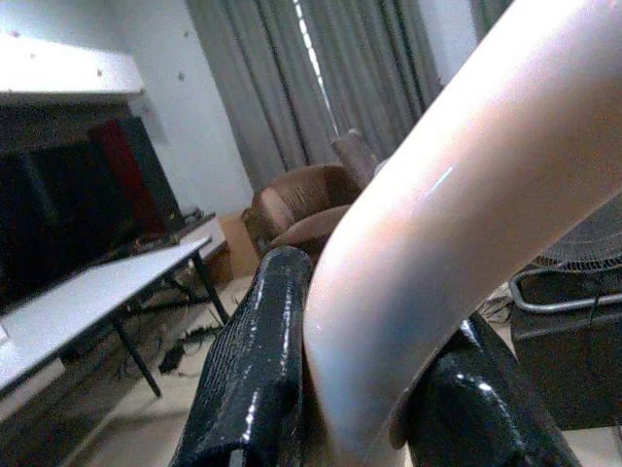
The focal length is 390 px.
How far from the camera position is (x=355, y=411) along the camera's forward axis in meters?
0.06

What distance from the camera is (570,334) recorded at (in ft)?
2.85

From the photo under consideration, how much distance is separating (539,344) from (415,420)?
990 millimetres

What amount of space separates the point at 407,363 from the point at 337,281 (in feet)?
0.05

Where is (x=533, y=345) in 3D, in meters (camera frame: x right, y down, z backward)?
(0.504, 0.266, -0.892)

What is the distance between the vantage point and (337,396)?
6.2cm

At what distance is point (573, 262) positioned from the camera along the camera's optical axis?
91.3cm

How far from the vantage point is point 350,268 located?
6.1 centimetres

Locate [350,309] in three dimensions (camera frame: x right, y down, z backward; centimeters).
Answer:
(0.6, 1.3, -6.1)

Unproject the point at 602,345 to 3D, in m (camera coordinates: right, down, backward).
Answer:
(0.639, 0.257, -0.864)

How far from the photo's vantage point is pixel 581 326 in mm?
869

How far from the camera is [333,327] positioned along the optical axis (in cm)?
6.2

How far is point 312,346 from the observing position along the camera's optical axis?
0.208 ft

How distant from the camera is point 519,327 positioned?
0.93 meters
